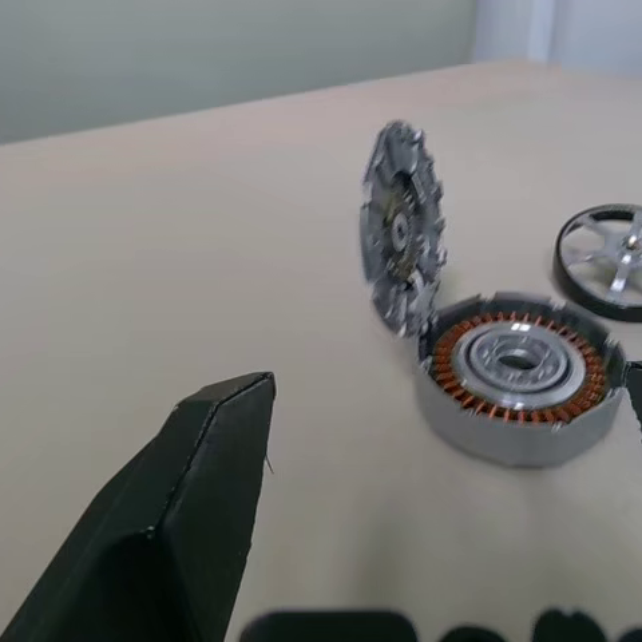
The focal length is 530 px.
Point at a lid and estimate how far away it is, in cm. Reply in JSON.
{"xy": [404, 254], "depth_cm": 18.6}
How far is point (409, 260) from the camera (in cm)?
18.9
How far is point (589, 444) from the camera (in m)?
0.179
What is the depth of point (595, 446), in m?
0.193
